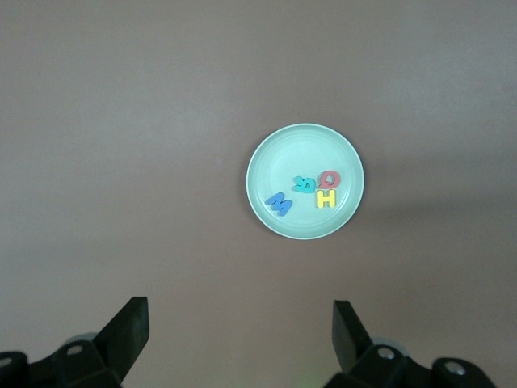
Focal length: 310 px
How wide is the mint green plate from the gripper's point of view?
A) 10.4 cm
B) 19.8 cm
B
